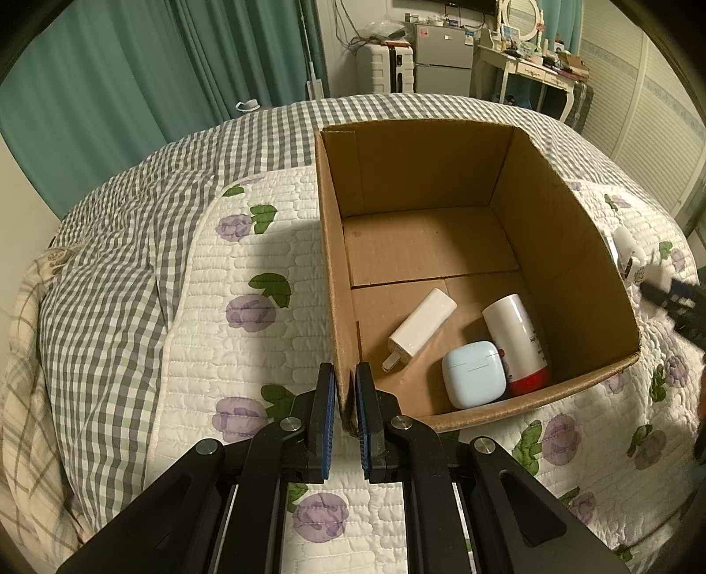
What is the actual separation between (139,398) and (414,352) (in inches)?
9.35

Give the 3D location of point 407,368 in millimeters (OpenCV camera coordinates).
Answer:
(51, 52, 207)

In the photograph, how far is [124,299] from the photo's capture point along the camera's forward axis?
24.0 cm

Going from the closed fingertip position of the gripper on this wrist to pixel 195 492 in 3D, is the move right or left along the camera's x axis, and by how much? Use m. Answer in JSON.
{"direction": "left", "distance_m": 0.036}

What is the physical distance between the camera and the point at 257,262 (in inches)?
10.33

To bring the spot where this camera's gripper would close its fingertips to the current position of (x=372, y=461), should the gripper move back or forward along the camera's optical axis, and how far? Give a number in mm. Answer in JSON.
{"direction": "back", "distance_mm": 64}

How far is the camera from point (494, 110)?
0.39 m

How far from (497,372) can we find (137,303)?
13.90 inches

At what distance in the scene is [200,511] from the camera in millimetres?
42

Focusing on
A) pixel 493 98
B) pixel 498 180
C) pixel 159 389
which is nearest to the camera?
pixel 159 389

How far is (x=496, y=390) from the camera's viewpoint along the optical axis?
17.1cm

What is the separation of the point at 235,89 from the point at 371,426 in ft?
7.62

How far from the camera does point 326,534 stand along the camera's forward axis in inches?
5.97

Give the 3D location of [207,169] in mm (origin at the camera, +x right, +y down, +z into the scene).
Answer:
(-222, -220, 368)

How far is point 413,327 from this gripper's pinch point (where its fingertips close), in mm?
74

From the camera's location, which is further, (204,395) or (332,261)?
(204,395)

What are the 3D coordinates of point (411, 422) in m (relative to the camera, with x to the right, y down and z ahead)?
(0.022, 0.037, 0.077)

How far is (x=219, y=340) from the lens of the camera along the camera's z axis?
0.736ft

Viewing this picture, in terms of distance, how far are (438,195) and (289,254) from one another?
0.544 feet

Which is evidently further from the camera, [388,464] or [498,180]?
[498,180]

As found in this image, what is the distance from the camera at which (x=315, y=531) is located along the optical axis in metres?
0.15

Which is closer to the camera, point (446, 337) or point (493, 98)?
point (446, 337)

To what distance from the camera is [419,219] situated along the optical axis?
0.27m

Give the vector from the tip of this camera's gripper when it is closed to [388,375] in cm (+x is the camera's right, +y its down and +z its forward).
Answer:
(3.7, 2.3, 7.6)

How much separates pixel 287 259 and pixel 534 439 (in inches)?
11.18

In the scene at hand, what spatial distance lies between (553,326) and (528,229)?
0.09 m

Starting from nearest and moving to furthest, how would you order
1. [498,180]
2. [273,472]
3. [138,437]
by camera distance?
1. [273,472]
2. [138,437]
3. [498,180]
